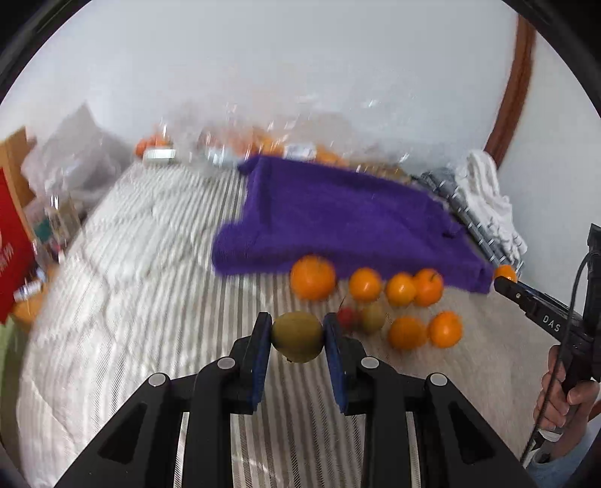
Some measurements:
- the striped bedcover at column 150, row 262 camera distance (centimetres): 19.4
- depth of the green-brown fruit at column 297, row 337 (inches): 4.1
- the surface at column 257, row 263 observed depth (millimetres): 205
